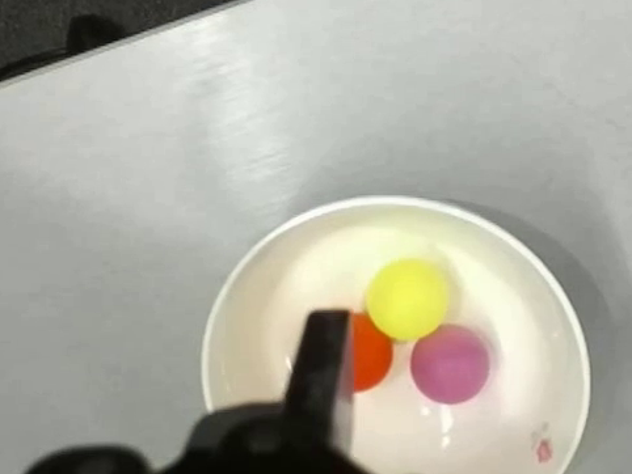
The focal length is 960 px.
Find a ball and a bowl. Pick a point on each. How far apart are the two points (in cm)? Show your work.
Ball: pixel (450, 365), depth ≈ 45.7 cm
Bowl: pixel (515, 465), depth ≈ 45.9 cm
Difference in the image plane ≈ 5.7 cm
Depth difference = 45.9 − 45.7 = 0.2 cm
Distance = √(difference in the image plane² + depth difference²) = √(5.7² + 0.2²) = 5.7 cm
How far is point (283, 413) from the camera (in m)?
0.124
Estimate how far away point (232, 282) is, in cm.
42.6
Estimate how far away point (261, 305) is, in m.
0.467
